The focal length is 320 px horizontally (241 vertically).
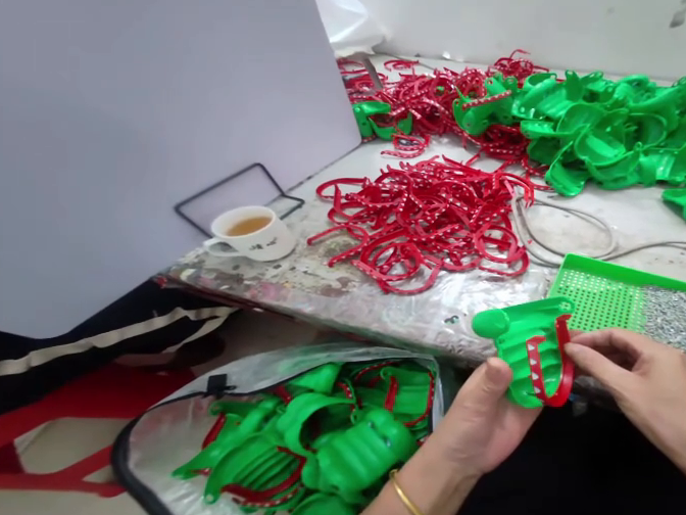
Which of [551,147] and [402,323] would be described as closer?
[402,323]

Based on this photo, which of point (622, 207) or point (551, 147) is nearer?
point (622, 207)

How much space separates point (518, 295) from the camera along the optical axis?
36.0cm

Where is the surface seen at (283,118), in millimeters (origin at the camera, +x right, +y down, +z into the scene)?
(-83, -291, 578)

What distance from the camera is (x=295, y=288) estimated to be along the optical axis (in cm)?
47.1

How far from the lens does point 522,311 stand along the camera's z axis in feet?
0.836

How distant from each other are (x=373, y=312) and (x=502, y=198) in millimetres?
302

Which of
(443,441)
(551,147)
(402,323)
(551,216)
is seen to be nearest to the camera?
(443,441)

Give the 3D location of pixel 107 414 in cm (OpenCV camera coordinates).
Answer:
(-47.1, 45.4, 93.9)

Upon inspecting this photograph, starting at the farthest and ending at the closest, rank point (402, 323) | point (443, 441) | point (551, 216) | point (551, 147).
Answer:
1. point (551, 147)
2. point (551, 216)
3. point (402, 323)
4. point (443, 441)

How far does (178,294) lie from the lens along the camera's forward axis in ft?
2.361

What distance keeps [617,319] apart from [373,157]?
0.582 m

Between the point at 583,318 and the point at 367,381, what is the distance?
35.9 centimetres

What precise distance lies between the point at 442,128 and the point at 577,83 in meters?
0.290

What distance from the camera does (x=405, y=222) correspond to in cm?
46.6

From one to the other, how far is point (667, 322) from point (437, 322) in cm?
26.9

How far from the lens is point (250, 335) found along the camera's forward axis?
127.9cm

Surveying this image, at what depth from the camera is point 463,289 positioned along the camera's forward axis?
1.287 feet

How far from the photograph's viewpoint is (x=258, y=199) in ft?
1.909

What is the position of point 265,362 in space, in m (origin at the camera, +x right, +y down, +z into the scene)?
(-0.104, 0.210, 0.562)

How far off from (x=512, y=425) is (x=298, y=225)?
1.490 ft

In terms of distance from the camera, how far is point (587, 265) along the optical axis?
33.2cm
